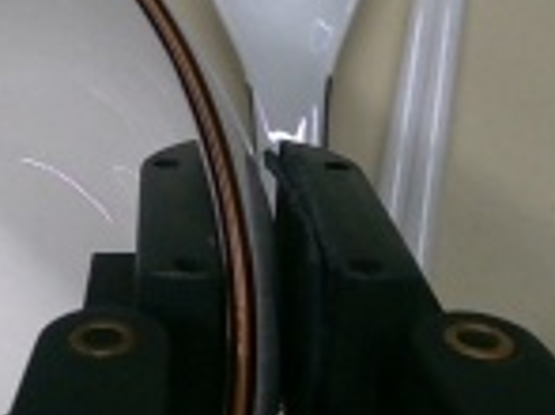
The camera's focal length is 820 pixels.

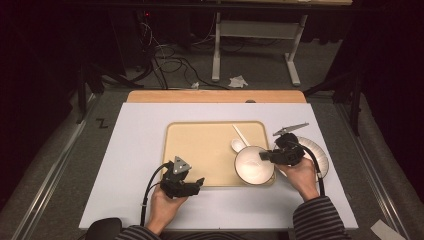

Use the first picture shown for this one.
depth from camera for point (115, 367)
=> 69 millimetres
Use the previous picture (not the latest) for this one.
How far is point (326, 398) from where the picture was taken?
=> 83 millimetres
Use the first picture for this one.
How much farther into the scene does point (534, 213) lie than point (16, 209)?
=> 45 millimetres
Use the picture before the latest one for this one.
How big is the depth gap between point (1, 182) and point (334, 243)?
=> 82 millimetres
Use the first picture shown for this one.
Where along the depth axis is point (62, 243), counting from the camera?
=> 168 millimetres
